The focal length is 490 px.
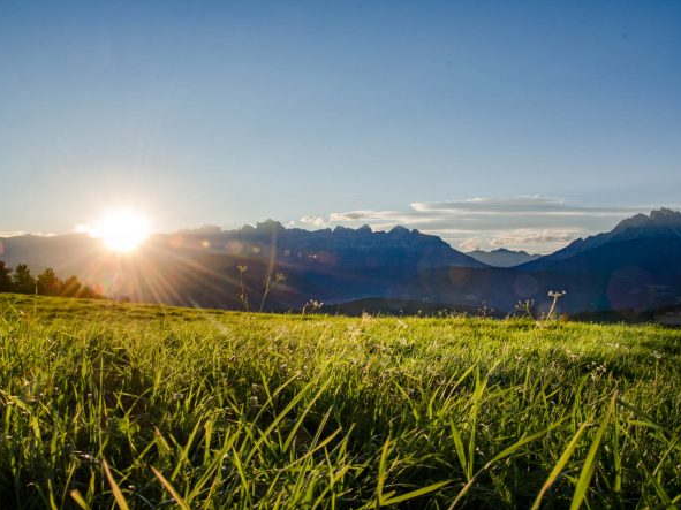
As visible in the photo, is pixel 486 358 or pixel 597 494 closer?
pixel 597 494

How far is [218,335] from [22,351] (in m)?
2.18

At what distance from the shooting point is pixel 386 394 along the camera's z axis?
351 cm

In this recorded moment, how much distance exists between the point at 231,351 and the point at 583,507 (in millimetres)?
3169

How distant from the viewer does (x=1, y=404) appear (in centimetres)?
294

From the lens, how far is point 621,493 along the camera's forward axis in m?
2.24

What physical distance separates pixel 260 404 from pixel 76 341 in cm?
233

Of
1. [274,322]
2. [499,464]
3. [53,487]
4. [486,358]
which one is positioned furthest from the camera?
[274,322]

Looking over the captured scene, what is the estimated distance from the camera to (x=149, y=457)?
259 cm

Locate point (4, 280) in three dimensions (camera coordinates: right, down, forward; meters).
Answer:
(-38.37, 2.93, 55.73)

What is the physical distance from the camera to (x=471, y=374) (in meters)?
4.99

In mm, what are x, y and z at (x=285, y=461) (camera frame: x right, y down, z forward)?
(-275, 1029, 2423)

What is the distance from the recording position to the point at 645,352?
7673 millimetres

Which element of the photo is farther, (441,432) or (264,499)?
(441,432)

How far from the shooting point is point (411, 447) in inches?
104

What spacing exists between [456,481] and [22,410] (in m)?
2.44

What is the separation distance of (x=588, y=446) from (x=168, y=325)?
7.37m

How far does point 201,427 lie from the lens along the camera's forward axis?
288 cm

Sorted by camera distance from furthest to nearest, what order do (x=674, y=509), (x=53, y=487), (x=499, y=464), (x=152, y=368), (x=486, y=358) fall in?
(x=486, y=358), (x=152, y=368), (x=499, y=464), (x=53, y=487), (x=674, y=509)

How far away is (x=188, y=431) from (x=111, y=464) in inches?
20.1

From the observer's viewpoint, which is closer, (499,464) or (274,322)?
(499,464)

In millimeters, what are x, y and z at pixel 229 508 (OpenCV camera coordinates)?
(-449, 1031, 1979)

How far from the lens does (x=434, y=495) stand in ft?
7.31
